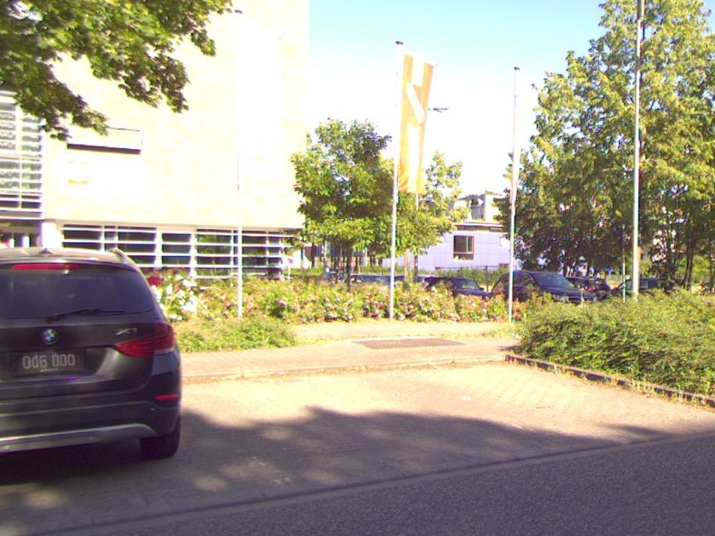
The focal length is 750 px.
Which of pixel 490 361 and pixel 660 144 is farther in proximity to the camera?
pixel 660 144

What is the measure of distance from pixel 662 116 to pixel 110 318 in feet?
51.6

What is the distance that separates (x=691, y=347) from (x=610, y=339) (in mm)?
1346

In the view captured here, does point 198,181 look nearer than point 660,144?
No

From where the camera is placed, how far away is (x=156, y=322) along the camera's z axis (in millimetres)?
5499

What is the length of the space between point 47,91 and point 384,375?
754cm

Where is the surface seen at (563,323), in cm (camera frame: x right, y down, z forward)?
(295, 77, 1035)

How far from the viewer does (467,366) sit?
388 inches

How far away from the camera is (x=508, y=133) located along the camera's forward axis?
17640 millimetres

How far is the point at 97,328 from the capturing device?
5085 millimetres

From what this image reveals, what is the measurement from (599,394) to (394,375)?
252 centimetres

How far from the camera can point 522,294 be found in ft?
59.7

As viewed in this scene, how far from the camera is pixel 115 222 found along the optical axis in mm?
22757

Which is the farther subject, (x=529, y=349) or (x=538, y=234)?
(x=538, y=234)

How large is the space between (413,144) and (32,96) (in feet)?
27.1

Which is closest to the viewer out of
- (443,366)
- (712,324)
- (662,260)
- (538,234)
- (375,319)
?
(712,324)

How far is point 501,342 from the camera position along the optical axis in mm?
11626

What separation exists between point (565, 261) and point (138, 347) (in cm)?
4031

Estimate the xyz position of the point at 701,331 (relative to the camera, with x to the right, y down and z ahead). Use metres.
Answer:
(4.20, 0.75, 8.63)

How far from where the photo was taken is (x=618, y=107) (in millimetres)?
18134

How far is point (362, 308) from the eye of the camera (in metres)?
17.7

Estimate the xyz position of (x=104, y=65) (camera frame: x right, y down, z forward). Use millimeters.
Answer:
(-3324, -2618, 10628)

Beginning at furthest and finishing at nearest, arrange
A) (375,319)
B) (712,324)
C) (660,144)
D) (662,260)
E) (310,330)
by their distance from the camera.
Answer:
(662,260) → (660,144) → (375,319) → (310,330) → (712,324)
